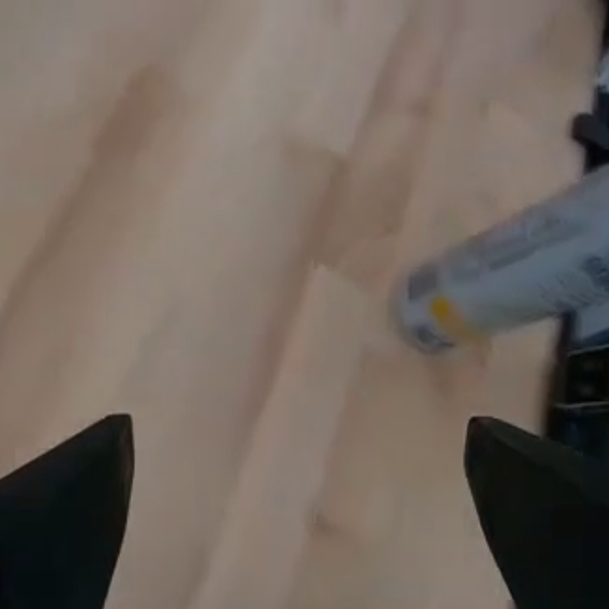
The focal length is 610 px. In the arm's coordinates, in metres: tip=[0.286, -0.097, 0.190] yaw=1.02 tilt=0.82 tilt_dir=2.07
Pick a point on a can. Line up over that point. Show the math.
Can: at (596, 243)
Spot straight below the gripper: (81, 513)
Offset right in the image ≈ 0.179 m
Offset up in the image ≈ 0.108 m
Image right, in the arm's axes = (cos(yaw), sin(yaw)) = (cos(1.02), sin(1.02)) = (0.523, 0.852)
Image up, in the arm's axes = (-sin(yaw), cos(yaw)) = (-0.852, 0.523)
Move = offset right × image right + offset up × image up = 0.179 × (0.523, 0.852) + 0.108 × (-0.852, 0.523) = (0.002, 0.209) m
New position = tip + move = (0.286, -0.097) + (0.002, 0.209) = (0.288, 0.112) m
Length of the move = √(0.002² + 0.209²) = 0.209 m
Lined up to begin with (within 0.02 m)? 0.209 ≥ 0.02, so no
